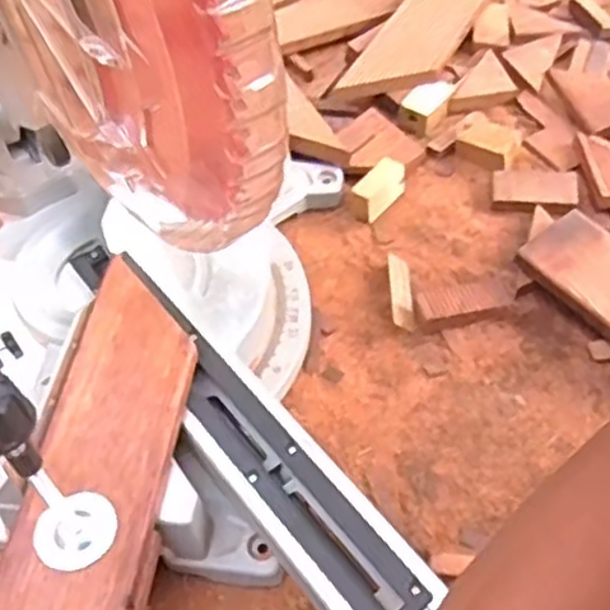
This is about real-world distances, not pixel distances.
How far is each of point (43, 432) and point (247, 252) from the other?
240 millimetres

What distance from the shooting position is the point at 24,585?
50.8cm

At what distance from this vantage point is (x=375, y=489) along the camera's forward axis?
63.7 cm

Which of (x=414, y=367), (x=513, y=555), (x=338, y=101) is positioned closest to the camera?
(x=513, y=555)

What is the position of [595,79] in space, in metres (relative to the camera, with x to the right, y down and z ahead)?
(0.333, -0.258, 0.905)

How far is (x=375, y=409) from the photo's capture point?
0.683 m

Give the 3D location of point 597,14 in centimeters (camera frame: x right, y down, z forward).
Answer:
(37.1, -36.8, 100.0)

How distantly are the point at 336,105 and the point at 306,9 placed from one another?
17.4 cm

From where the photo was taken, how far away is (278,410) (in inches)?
23.63

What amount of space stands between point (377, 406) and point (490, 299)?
15.1 cm

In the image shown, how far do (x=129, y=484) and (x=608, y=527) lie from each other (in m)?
0.356

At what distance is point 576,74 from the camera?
913 millimetres

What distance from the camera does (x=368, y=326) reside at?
0.742 m

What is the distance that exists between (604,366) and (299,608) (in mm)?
337

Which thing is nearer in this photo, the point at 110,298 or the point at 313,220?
the point at 110,298

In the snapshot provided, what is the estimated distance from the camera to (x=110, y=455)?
0.561 metres

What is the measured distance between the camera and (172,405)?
58.6cm

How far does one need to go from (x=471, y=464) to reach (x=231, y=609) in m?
0.220

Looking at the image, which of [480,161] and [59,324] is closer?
[59,324]

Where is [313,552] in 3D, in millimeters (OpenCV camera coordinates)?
(6, 163, 533)

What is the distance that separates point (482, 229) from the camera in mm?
803

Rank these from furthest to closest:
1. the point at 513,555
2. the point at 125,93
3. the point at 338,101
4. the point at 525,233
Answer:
the point at 338,101 → the point at 525,233 → the point at 125,93 → the point at 513,555

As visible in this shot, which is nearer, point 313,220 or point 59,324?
point 59,324
